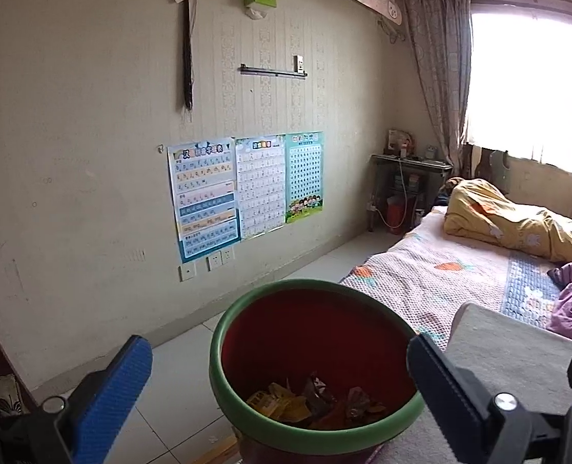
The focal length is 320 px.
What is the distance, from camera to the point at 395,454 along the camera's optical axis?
9.48 inches

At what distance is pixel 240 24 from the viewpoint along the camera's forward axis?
1400 mm

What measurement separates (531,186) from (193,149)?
2.713 meters

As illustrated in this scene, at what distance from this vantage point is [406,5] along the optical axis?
7.511 feet

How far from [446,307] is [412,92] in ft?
7.874

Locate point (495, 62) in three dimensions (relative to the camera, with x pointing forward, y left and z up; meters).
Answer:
(2.040, -1.856, 1.539)

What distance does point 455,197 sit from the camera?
1.685 meters

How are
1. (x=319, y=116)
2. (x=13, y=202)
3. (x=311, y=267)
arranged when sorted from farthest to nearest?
(x=311, y=267) > (x=319, y=116) > (x=13, y=202)

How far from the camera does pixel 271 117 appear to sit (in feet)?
5.720

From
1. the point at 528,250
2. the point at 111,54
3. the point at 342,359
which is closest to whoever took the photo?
the point at 342,359

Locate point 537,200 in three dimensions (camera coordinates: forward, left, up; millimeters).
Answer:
(2139, -2242, 312)

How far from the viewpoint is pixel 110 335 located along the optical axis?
4.229ft

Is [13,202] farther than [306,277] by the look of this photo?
No

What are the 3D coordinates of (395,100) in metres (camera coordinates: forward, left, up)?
(2.805, -1.081, 1.313)

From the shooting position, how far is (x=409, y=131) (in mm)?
2833

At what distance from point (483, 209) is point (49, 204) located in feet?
7.018

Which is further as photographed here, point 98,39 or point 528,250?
point 528,250

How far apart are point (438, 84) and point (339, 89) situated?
106.6cm

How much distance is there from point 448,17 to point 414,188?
5.574 ft

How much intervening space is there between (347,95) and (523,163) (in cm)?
167.7

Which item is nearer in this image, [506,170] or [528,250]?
[528,250]

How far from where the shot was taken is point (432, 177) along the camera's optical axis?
269.5 cm

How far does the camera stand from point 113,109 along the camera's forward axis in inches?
42.47
